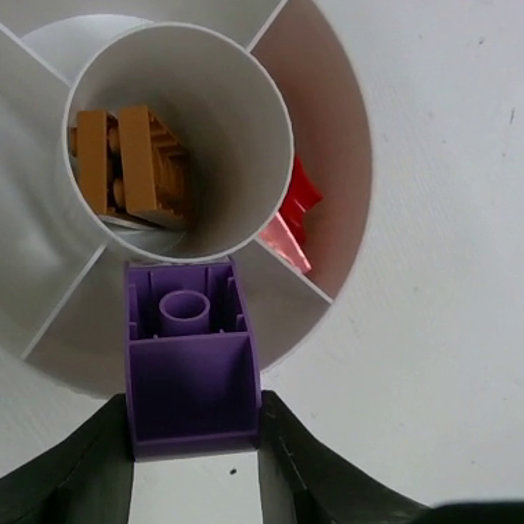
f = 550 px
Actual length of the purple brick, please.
Roughly 51 mm.
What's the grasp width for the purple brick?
roughly 32 mm
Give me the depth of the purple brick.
It's roughly 137 mm from the lens.
